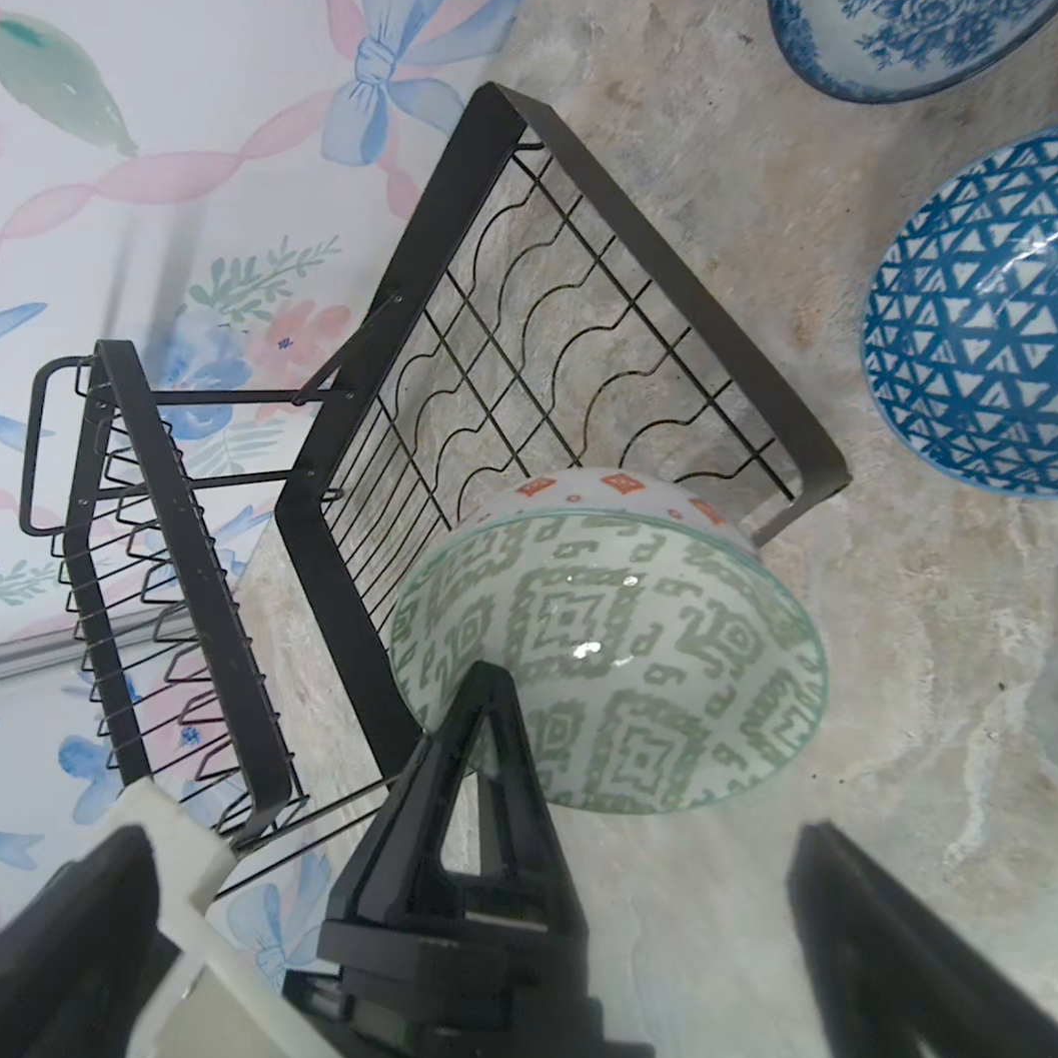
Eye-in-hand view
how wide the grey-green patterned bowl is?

5.1 inches

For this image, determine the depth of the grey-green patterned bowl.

9.0 inches

